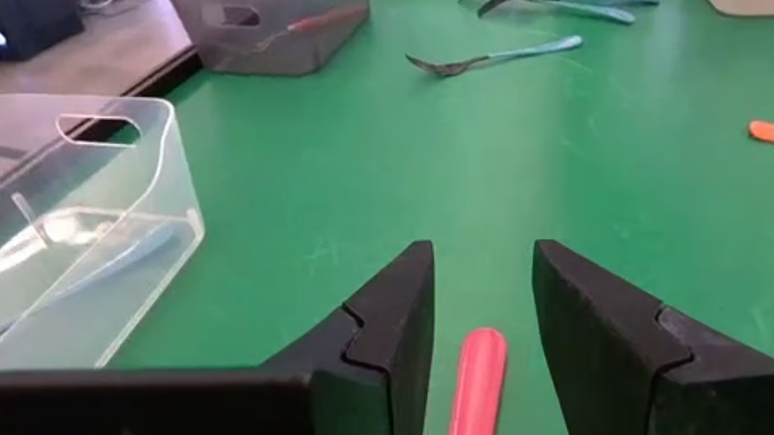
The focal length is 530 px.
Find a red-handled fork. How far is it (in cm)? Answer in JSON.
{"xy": [473, 393], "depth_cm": 21.6}
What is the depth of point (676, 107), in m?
0.401
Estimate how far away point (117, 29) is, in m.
3.016
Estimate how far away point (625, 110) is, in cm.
40.2
